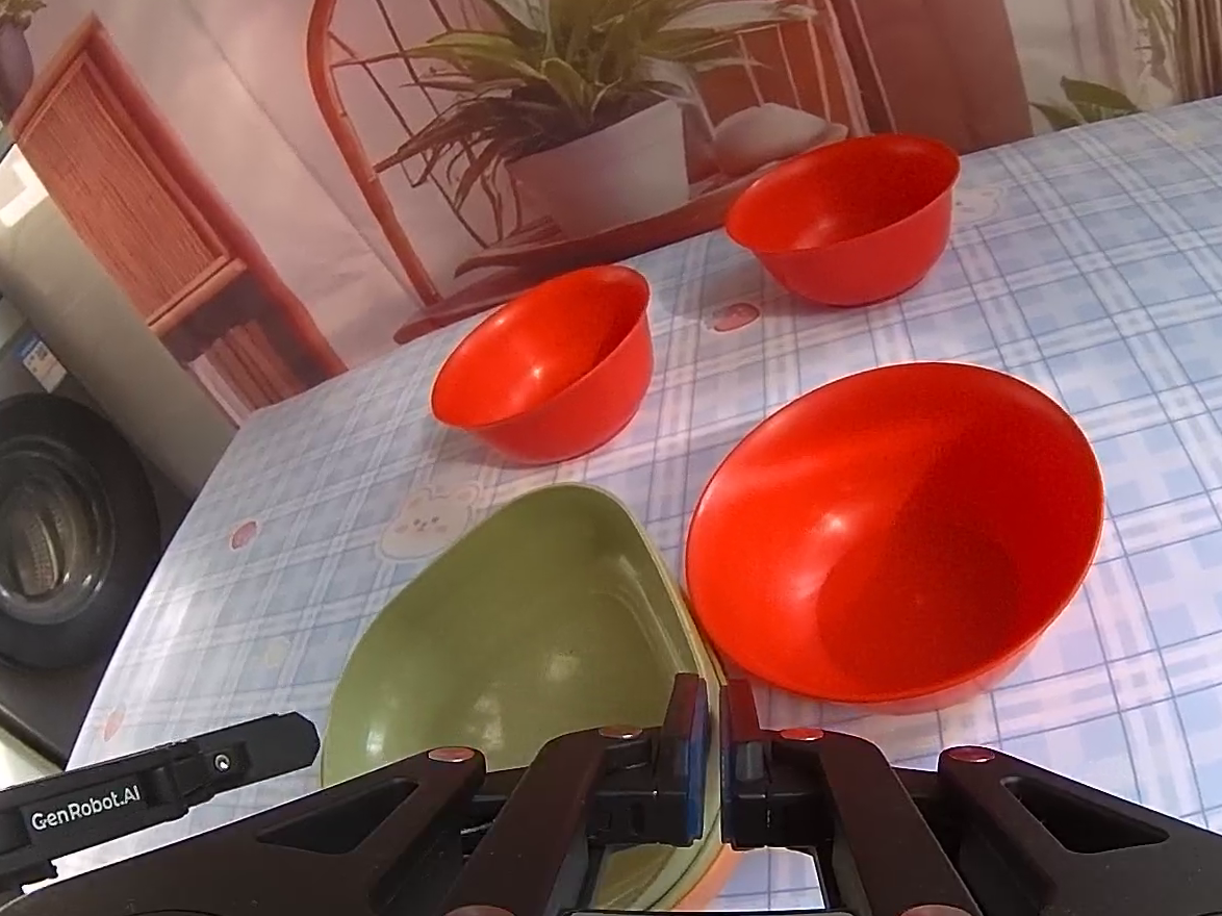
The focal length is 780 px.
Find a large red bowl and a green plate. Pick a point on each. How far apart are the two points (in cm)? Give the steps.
Large red bowl: at (904, 527), depth: about 25.6 cm
Green plate: at (551, 621), depth: about 21.4 cm
Offset across the image: about 11.2 cm
Depth offset = 25.6 - 21.4 = 4.2 cm
Total distance = sqrt(offset across the image^2 + depth offset^2) = sqrt(11.2^2 + 4.2^2) = 12.0 cm
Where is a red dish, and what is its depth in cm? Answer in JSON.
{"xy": [568, 325], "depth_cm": 40.1}
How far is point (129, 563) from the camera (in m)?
1.139
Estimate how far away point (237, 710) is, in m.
0.347
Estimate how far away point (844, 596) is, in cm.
25.0
